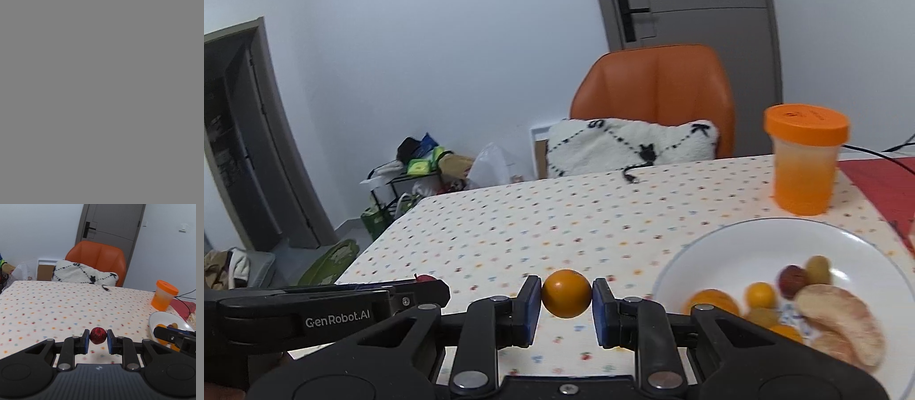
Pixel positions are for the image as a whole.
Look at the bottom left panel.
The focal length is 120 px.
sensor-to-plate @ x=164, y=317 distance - 34.5cm.
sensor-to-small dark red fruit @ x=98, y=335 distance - 14.5cm.
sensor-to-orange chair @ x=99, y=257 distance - 90.8cm.
